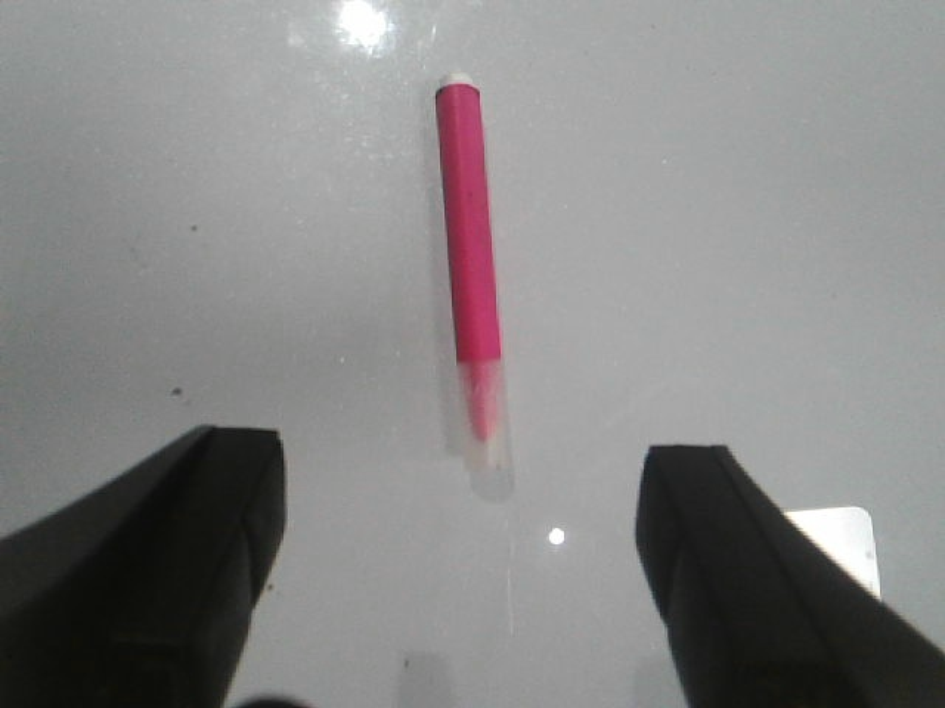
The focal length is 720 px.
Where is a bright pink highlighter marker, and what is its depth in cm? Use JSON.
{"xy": [458, 96], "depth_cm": 25.0}
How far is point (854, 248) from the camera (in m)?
0.259
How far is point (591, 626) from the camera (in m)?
0.244
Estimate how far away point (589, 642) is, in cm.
24.4
